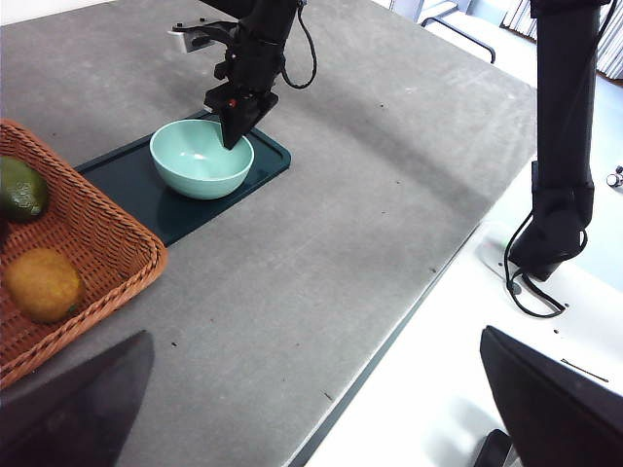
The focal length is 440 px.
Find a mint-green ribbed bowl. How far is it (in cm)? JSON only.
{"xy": [195, 165], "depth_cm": 59.0}
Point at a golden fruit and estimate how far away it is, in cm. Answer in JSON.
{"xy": [41, 284], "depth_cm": 39.0}
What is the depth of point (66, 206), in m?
0.475
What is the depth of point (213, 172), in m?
0.592
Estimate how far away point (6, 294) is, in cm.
42.5
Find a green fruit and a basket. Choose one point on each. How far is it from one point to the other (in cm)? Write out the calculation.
Green fruit: at (19, 188), depth ≈ 44.9 cm
Basket: at (97, 233), depth ≈ 46.0 cm
Gap across the image ≈ 8.6 cm
Depth gap = 46.0 − 44.9 = 1.1 cm
Straight-line distance = √(gap across the image² + depth gap²) = √(8.6² + 1.1²) = 8.7 cm
